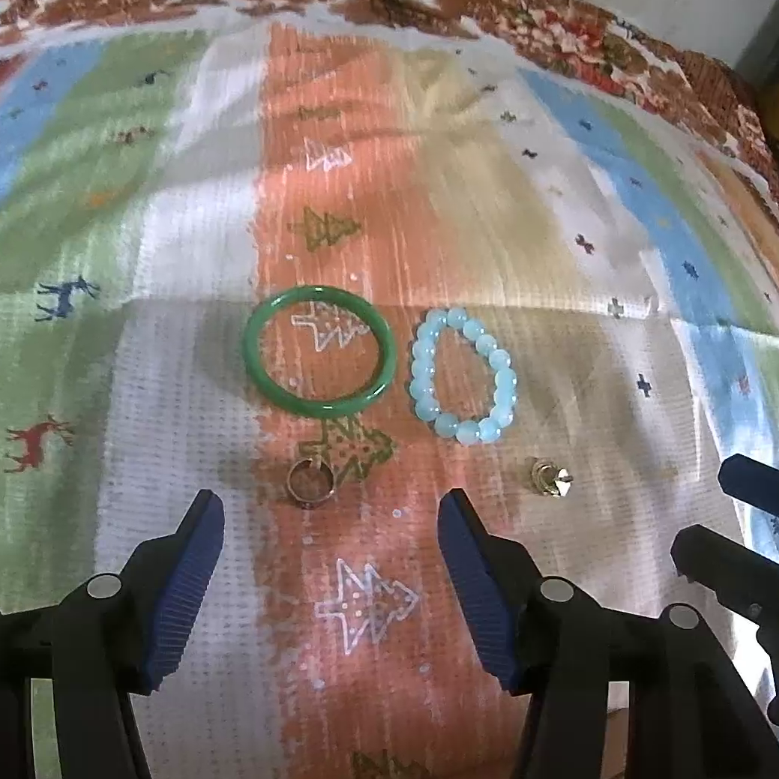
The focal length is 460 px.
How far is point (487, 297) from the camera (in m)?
0.253
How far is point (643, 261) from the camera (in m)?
0.295
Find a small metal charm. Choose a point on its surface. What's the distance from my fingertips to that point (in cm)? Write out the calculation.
Where the fingertips would meet: pixel (329, 507), depth ≈ 13.1 cm
Small metal charm: pixel (303, 489), depth ≈ 18.9 cm
Forward = object depth - fingertip depth = 18.9 - 13.1 = 5.8 cm
Right of the fingertips ≈ -1.1 cm
Down from the fingertips ≈ 0.8 cm
Distance = sqrt(forward^2 + right^2 + down^2) = sqrt(5.8^2 + (-1.1)^2 + 0.8^2) = 6.0 cm
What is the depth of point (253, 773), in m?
0.127
